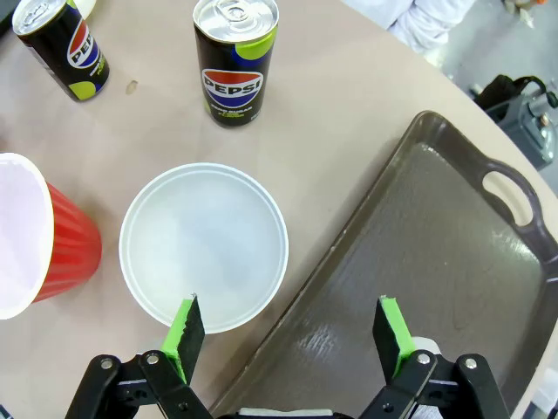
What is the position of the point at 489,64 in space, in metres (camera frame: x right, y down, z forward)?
(1.033, -0.761, 1.219)

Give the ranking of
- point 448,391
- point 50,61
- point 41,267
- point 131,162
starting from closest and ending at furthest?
point 448,391 < point 41,267 < point 50,61 < point 131,162

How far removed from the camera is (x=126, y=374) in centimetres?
8.7

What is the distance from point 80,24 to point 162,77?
0.100 metres

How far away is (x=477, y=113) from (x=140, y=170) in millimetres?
357

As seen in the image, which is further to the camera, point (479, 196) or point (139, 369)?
point (479, 196)

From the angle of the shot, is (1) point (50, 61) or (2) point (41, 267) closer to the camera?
(2) point (41, 267)

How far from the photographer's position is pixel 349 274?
252 millimetres

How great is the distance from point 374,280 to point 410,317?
4.9 cm

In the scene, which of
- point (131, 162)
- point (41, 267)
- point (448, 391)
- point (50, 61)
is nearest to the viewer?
point (448, 391)

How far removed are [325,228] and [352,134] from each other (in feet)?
0.295

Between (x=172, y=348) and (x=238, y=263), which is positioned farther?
(x=238, y=263)

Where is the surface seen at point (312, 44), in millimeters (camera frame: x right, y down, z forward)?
(30, -175, 291)

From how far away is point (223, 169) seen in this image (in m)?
0.212

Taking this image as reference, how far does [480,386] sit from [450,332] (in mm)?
212

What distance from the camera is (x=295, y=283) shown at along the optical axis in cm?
24.9

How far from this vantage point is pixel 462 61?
119.2 cm

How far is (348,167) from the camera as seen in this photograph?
0.889 ft

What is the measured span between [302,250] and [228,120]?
0.123 metres

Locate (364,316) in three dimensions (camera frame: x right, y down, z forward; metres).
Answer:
(0.067, 0.083, 0.248)

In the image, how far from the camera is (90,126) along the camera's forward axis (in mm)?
250

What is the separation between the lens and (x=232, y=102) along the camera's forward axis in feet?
0.726

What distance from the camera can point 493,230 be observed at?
0.911 feet
